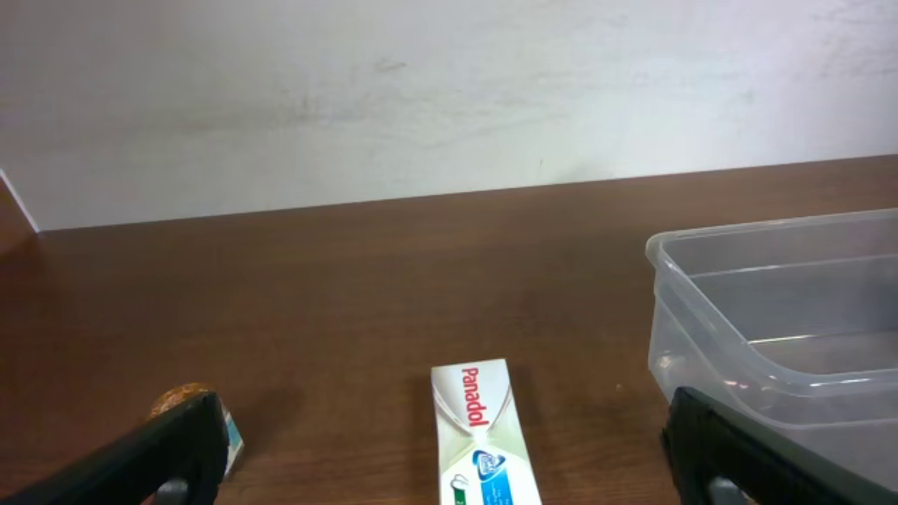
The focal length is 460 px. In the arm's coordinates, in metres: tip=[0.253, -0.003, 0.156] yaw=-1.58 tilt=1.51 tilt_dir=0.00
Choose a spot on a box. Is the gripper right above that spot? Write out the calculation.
Box: pixel (484, 460)
Going straight down, the gripper lands: below the picture
Gap right in the picture ≈ 0.008 m
Gap up in the picture ≈ 0.087 m
Picture right, in the arm's axes = (cos(yaw), sin(yaw)) = (cos(-1.58), sin(-1.58)) = (-0.009, -1.000)
Picture up, in the arm's axes = (-sin(yaw), cos(yaw)) = (1.000, -0.009)
Move = gap right × picture right + gap up × picture up = 0.008 × (-0.009, -1.000) + 0.087 × (1.000, -0.009) = (0.087, -0.009) m
New position = tip + move = (0.253, -0.003) + (0.087, -0.009) = (0.340, -0.012) m
Length of the move = √(0.087² + (-0.009)²) = 0.087 m
Lined up (within 0.02 m)? 0.087 ≥ 0.02, so no
